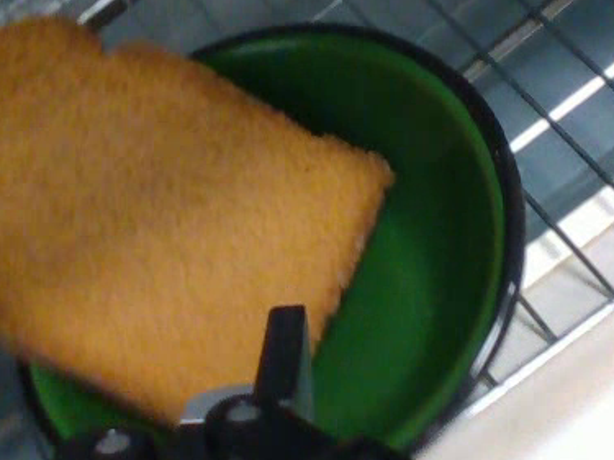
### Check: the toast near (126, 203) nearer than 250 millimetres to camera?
no

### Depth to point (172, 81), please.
Approximately 328 millimetres.

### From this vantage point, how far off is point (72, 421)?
It's roughly 316 millimetres from the lens.

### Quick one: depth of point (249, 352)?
312 millimetres.

